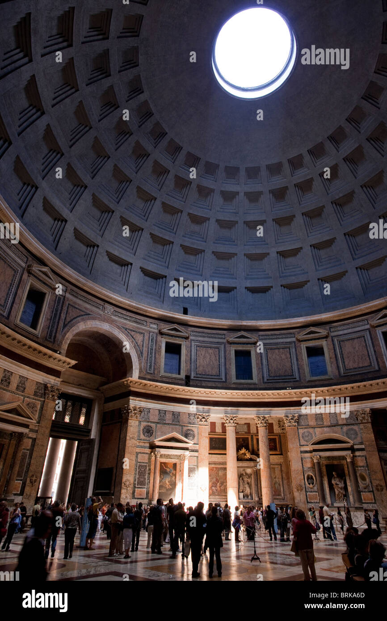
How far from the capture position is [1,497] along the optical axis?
15.8m

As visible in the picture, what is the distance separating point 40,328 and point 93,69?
624 inches

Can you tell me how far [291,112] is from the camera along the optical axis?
26.8 metres

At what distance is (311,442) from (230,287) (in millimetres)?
13517

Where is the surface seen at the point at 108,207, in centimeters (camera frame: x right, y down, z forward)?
(-618, -752, 2612)

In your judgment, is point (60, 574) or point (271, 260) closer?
point (60, 574)

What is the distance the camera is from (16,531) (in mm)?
15352

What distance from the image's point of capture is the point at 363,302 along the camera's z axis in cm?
2705

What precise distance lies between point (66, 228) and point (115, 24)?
39.6ft

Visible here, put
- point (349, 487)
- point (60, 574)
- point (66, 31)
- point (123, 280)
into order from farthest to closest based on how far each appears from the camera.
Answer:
point (123, 280) → point (349, 487) → point (66, 31) → point (60, 574)

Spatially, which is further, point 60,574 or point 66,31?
point 66,31

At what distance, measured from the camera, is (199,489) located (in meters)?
23.4

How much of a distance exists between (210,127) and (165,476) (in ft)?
83.2

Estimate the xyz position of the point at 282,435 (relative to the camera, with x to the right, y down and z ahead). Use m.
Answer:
(6.92, 9.69, 27.77)

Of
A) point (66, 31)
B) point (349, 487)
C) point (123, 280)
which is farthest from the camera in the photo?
point (123, 280)

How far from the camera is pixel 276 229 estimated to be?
3053cm

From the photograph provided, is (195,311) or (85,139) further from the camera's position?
(195,311)

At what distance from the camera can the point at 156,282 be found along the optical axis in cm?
2898

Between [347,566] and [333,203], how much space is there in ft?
88.0

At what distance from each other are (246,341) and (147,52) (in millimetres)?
21057

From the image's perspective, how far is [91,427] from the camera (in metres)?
25.4

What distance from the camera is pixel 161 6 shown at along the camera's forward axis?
2123 cm

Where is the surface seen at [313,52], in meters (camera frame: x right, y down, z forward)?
(8.23, -17.77, 24.62)
